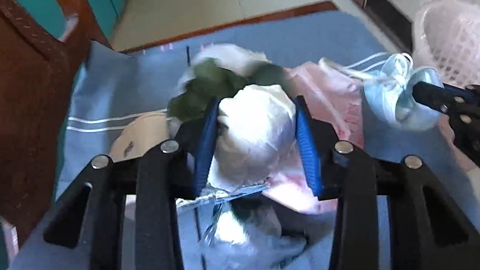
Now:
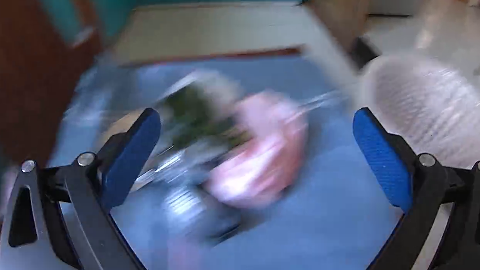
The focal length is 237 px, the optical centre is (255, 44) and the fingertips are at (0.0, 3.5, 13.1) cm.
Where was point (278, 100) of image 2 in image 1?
[324, 66]
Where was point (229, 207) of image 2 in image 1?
[289, 228]
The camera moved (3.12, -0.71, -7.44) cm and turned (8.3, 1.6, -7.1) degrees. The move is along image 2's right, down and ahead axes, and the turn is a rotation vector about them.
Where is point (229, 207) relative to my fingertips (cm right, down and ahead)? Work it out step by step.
Match in image 1: (289, 228)
Lens distortion: large, but it has little effect on this depth
With the camera's turn undone = (289, 228) rotated by (-8.3, -1.6, 7.1) degrees = (258, 293)
Shift in y = 293 - 207 = 86 px
Pixels from centre = 293 - 44 = 249 px
Depth = (focal length * move down - pixels from centre * move ahead) / shift = (237 * (-0.71) - 249 * (-7.44)) / 86 = (-168.27 - (-1852.56)) / 86 = 1684.29 / 86 = 19.6 cm
Right of the camera: about -2.5 cm
Down from the camera: about 16.4 cm
From the fingertips = (right, down, depth) - fingertips = (-2.5, 16.4, 19.6) - (0.0, 3.5, 13.1) = (-2.5, 12.9, 6.5) cm
If I closed now, would that point be between the fingertips? no
